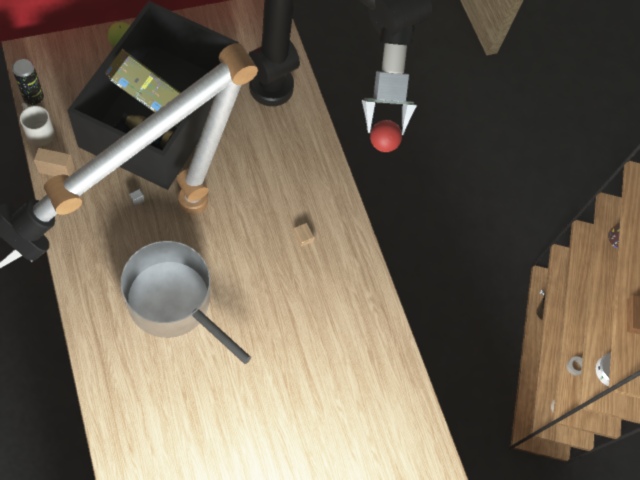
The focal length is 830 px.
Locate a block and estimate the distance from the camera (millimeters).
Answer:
[303,234], 2067 millimeters

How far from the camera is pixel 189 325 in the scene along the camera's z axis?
1915mm

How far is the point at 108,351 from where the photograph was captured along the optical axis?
6.290ft

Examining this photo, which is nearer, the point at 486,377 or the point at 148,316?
the point at 148,316

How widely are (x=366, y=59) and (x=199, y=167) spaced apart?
1370mm

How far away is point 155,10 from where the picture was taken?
7.000 feet

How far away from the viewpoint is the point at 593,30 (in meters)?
3.30

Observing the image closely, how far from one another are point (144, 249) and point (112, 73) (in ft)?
1.35

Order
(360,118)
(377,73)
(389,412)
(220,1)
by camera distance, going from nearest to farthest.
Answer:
(377,73) → (389,412) → (220,1) → (360,118)

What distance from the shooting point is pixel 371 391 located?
76.68 inches

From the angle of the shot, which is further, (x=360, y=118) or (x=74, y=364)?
(x=360, y=118)

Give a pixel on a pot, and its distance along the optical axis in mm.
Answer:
(171, 293), 1988 mm

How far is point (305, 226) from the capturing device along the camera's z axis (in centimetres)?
207.7

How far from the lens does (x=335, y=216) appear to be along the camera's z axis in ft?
6.98

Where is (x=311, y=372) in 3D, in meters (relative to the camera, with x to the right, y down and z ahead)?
(-0.020, 0.311, 1.950)

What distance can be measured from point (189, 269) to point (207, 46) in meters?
0.59

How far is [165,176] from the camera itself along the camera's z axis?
6.695 feet

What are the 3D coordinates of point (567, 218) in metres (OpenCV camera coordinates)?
(0.871, -0.076, 2.927)

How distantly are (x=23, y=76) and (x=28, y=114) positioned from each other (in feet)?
0.32
